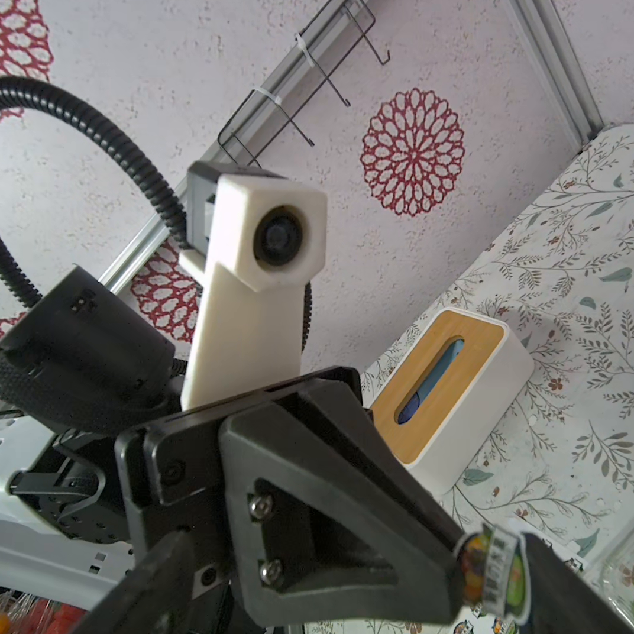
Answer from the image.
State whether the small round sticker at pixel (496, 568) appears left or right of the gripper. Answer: right
